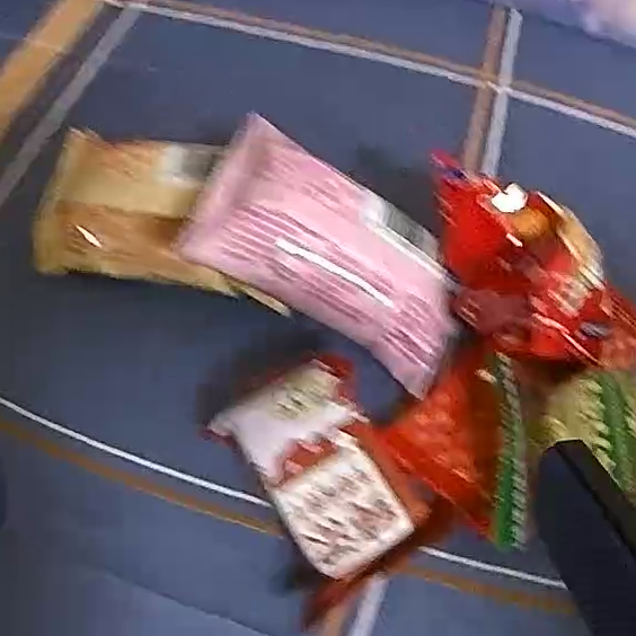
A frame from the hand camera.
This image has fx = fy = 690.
Which side of the red boxy snack packet near (527, 262) needs a block so the pink plastic packet near (289, 227) can't slide sideways into it, left or right, from the camera's view?
Answer:
Left.
After mirroring the image horizontally, which of the two has the smaller x coordinate, the red boxy snack packet near (527, 262) or the pink plastic packet near (289, 227)?
Answer:
The red boxy snack packet.
